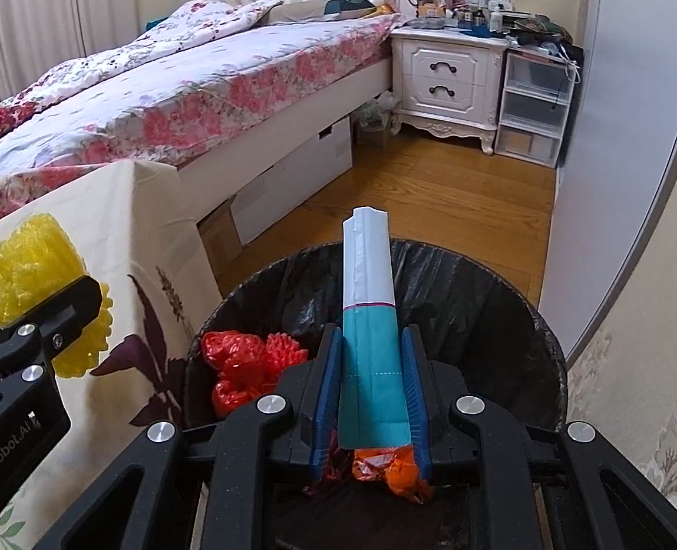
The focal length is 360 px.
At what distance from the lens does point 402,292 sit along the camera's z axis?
0.313 metres

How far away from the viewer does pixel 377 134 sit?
155.8 centimetres

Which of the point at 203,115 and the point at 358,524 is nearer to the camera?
the point at 358,524

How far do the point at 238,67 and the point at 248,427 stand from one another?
1.017 meters

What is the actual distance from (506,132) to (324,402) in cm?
173.6

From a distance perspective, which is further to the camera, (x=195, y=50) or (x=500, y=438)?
(x=195, y=50)

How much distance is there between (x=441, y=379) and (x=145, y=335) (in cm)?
18.2

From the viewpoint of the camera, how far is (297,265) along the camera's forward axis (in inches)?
12.91

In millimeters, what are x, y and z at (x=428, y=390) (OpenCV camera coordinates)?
(22, 29, 87)

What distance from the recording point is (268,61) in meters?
0.921

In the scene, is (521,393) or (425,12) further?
(425,12)

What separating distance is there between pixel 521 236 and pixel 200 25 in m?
1.976

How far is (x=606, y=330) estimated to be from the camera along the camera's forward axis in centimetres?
30.9

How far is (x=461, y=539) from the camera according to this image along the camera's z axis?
0.489 ft

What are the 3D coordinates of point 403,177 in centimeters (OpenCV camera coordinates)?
(26.5, -40.1, 144.8)

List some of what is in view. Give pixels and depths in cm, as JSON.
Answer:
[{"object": "teal-and-white packet", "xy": [369, 332], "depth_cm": 11.8}, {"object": "black-lined trash bin", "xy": [490, 315], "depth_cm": 28.1}]

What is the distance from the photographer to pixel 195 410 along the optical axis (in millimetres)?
227

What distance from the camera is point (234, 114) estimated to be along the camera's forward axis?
2.902 feet
